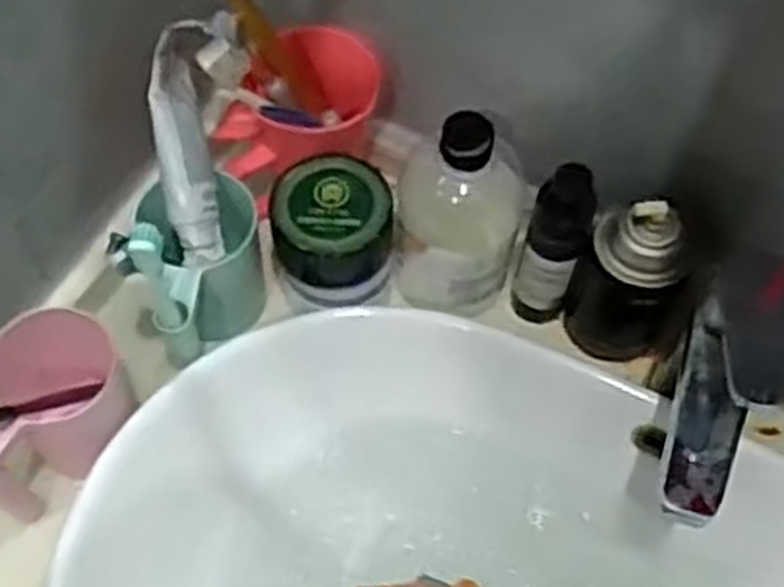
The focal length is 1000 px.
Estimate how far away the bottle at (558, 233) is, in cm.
63.9
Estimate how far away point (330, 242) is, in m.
0.60
